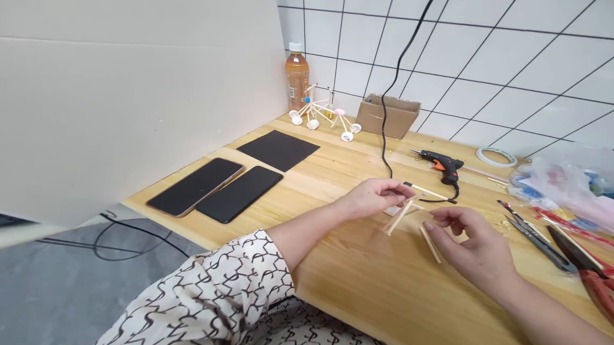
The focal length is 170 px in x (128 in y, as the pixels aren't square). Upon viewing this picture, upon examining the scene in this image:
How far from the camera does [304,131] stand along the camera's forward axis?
50.1cm

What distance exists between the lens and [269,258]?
0.641 ft

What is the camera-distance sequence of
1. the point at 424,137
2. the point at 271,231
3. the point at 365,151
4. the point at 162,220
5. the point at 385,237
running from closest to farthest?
the point at 271,231, the point at 385,237, the point at 162,220, the point at 365,151, the point at 424,137

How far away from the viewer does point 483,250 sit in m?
0.156

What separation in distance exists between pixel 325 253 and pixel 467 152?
50.9 cm

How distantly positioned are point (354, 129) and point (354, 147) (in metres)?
0.087

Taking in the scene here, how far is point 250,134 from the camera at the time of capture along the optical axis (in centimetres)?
50.0

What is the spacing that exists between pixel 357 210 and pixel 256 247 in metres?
0.133

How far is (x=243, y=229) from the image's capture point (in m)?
0.288

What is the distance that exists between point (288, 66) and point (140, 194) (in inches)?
19.38

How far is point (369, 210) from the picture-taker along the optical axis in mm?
211

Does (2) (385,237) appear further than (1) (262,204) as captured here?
No

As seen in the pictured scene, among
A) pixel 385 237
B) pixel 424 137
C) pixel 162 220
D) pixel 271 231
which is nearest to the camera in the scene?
pixel 271 231

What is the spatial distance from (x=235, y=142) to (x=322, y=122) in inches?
10.39

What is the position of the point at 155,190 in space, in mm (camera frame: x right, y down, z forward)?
(-275, 45, 349)

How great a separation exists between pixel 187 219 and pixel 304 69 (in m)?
0.507

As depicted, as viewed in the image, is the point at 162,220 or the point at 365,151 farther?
the point at 365,151

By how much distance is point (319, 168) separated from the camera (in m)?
0.392

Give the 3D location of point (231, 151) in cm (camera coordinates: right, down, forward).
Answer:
(-17.5, -6.5, 43.6)

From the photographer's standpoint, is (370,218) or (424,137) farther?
(424,137)

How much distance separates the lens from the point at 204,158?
41.8 cm

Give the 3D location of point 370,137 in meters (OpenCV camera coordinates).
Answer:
(0.180, -0.132, 0.478)

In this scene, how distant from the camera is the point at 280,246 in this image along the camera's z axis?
8.05 inches
